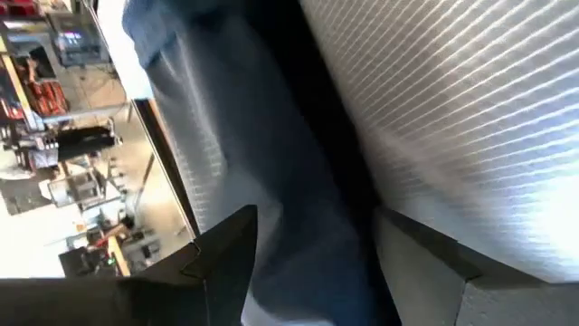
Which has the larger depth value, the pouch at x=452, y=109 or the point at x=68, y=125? the point at x=68, y=125
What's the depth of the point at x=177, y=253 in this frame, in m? 0.066 m
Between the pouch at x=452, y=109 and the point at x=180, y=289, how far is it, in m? 0.095 m
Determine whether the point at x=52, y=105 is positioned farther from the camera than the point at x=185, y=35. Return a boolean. true
